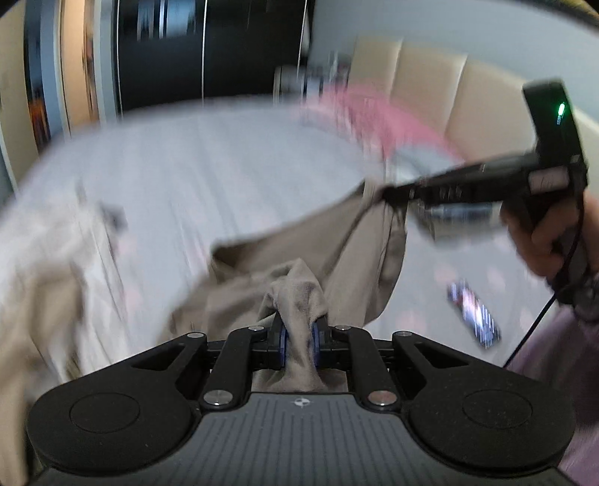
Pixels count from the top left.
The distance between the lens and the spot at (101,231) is 46.8 centimeters.
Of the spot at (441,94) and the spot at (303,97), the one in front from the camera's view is the spot at (441,94).
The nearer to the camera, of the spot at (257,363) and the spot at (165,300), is the spot at (257,363).
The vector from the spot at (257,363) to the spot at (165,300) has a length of 40.2 centimeters.
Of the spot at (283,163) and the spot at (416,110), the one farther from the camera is the spot at (416,110).
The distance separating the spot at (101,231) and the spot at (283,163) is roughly 58.9 centimeters.
